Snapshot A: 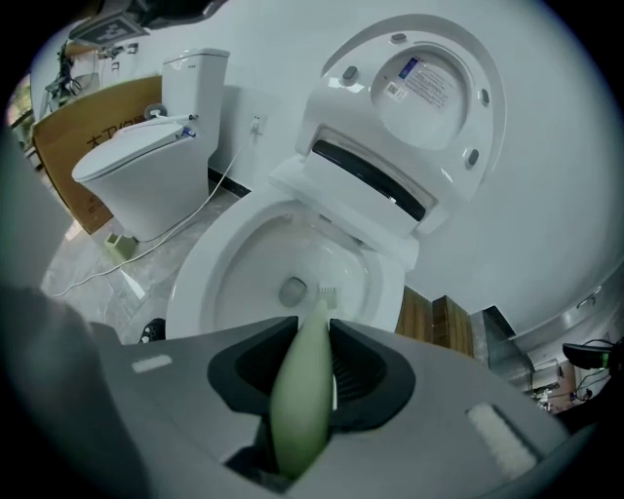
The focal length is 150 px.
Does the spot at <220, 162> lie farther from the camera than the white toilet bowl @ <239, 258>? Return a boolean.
true
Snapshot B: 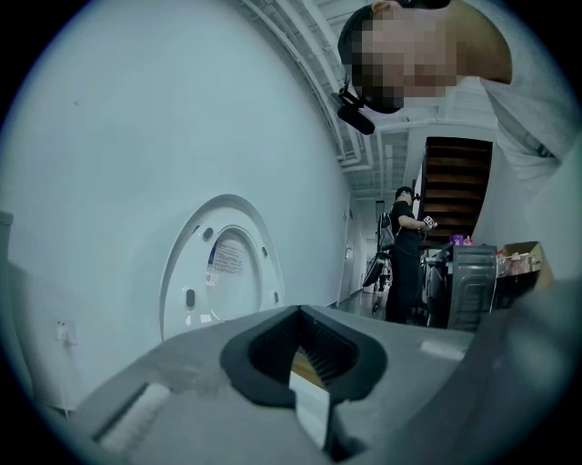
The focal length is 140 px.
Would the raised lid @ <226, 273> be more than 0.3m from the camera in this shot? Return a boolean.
true
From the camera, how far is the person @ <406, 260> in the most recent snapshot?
1.121m
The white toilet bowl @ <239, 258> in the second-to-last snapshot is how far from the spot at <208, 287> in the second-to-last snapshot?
0.121m
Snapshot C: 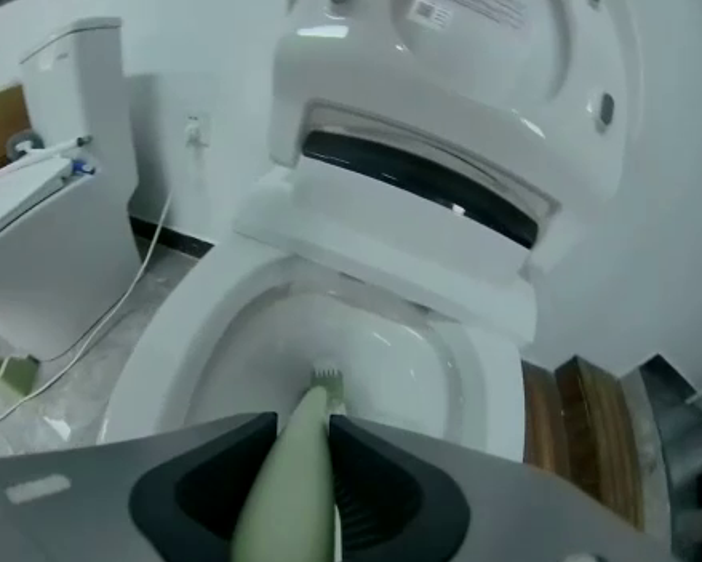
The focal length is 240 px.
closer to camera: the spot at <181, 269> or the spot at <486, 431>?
the spot at <486, 431>
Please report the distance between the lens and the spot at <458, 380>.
0.267m
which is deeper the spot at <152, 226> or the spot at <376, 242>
the spot at <152, 226>
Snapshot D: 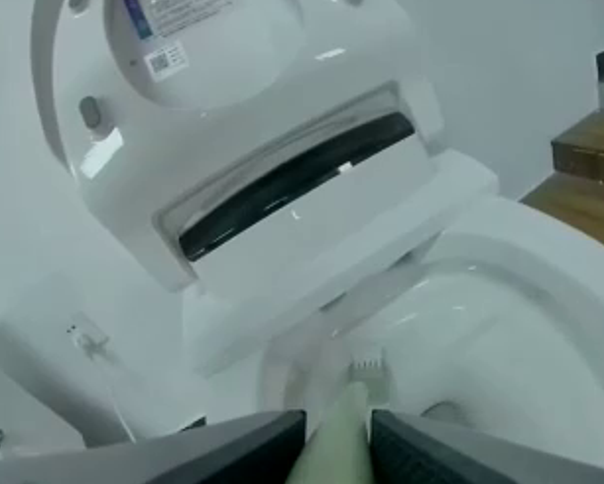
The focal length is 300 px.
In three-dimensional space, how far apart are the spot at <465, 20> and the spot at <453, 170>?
0.459m
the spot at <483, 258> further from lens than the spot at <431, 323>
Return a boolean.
false
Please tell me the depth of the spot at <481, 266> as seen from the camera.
0.289m
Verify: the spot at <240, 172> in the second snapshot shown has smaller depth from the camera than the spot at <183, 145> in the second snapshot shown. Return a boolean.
false
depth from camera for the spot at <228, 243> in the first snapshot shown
0.208m
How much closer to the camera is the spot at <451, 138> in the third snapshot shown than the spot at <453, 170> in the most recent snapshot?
0.098m
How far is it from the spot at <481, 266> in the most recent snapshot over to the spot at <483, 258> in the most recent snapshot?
0.015m
